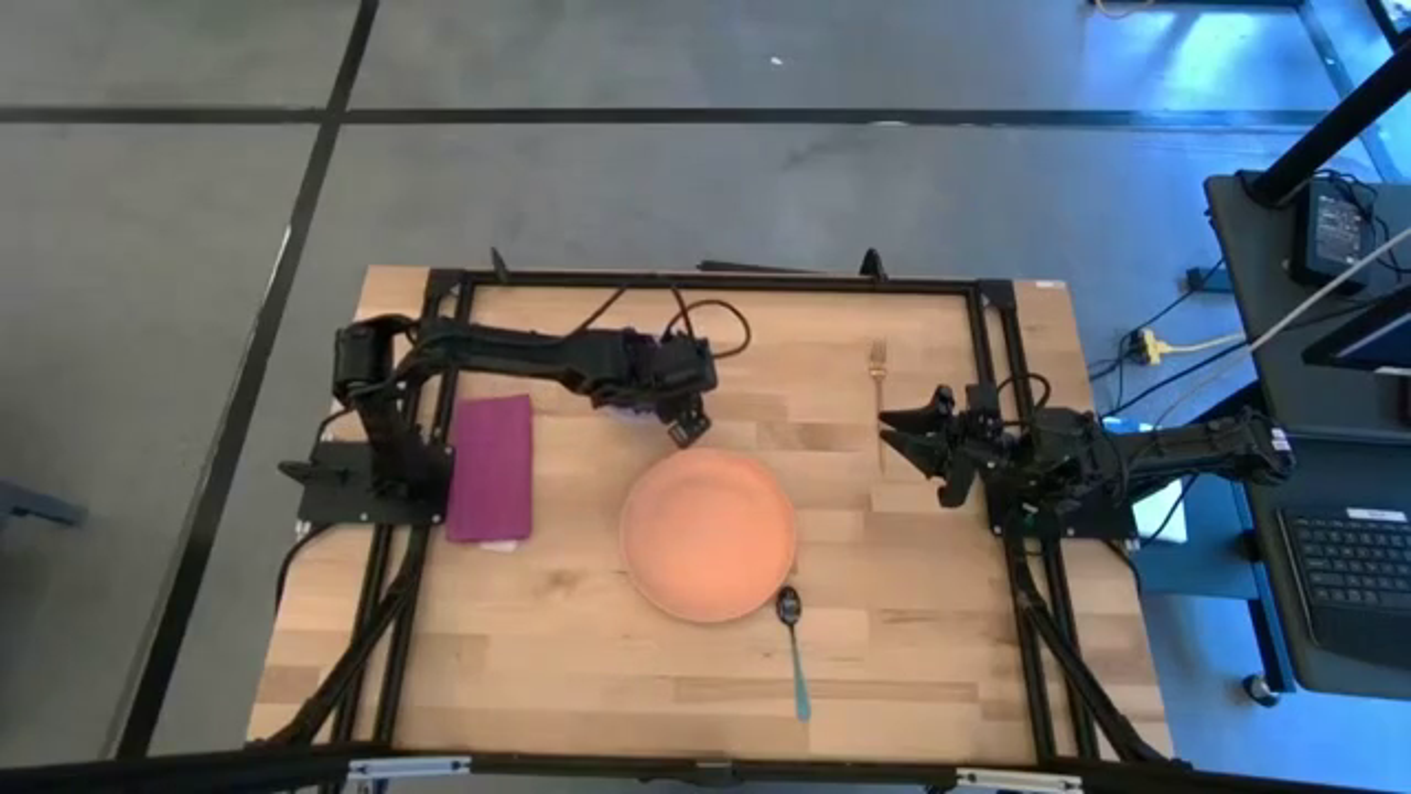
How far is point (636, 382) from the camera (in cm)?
84.4
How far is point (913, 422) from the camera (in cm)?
89.8
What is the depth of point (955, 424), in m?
0.89
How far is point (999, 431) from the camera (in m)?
0.81
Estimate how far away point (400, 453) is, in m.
0.89
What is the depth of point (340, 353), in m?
0.70
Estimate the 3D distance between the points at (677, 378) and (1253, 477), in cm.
72.6
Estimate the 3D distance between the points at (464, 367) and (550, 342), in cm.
9.4
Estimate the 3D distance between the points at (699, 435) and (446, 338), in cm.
36.4
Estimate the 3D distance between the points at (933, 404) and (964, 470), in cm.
12.8
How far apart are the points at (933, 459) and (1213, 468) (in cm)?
38.2
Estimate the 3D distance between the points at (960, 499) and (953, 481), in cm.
2.8
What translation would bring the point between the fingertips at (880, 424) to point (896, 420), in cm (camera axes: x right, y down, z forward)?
2.4, -0.5, 1.6
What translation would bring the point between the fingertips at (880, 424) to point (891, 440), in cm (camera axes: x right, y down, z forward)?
0.8, 1.8, -2.1
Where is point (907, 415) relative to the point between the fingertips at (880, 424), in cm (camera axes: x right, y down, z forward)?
3.6, -1.1, 1.1
